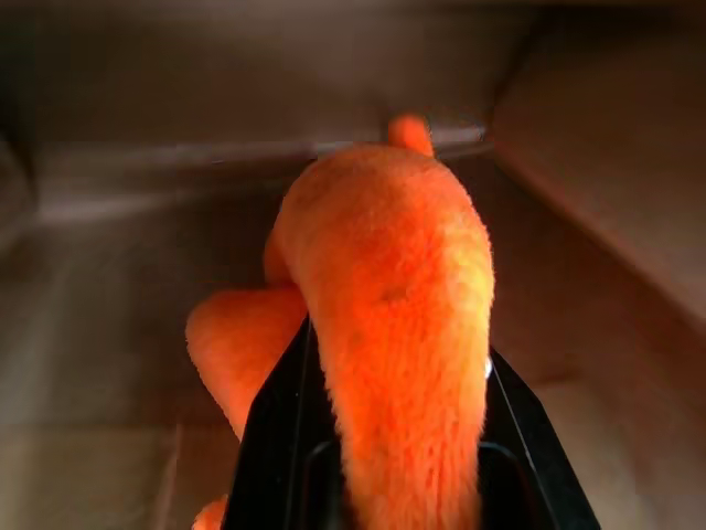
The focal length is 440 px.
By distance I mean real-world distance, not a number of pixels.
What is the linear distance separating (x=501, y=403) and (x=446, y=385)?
0.043ft

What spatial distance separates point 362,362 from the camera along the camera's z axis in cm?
6.0

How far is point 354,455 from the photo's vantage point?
0.190ft

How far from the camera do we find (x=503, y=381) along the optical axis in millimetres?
68

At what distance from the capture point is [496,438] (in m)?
0.06

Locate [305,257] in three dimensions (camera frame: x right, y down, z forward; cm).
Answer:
(-0.7, -0.1, 7.6)

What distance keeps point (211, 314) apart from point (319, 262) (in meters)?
0.06

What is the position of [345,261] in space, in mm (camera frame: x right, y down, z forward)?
(0, -1, 67)

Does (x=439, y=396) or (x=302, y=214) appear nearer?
(x=439, y=396)

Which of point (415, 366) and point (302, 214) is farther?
point (302, 214)

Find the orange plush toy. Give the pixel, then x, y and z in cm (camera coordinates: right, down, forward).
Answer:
(386, 298), at (0.6, 0.5, 6.2)

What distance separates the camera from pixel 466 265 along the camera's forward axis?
0.07m

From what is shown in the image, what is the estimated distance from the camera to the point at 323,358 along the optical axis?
6.6 cm

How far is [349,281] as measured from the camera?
0.215ft

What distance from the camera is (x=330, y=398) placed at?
63mm
